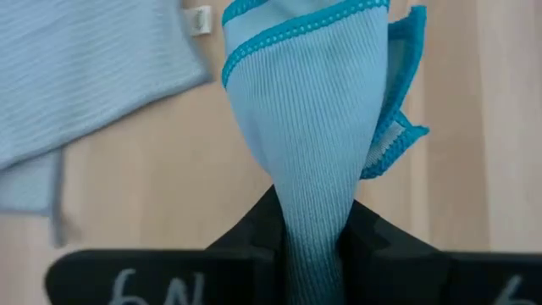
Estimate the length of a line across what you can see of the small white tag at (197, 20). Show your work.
True size ≈ 2.0 cm
Opposite edges: (188, 23), (211, 18)
Apparent size = sqrt((211 - 188)^2 + (23 - 18)^2) = 24 px
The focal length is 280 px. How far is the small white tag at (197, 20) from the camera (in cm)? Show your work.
Depth = focal length * true size / apparent size = 280 * 2.0 / 24 = 23.3 cm
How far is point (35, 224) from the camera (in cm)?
22.6
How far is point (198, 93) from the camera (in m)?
0.230
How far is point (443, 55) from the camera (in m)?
0.226
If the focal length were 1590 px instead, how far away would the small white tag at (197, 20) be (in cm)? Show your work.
Depth = focal length * true size / apparent size = 1590 * 2.0 / 24 = 132.5 cm
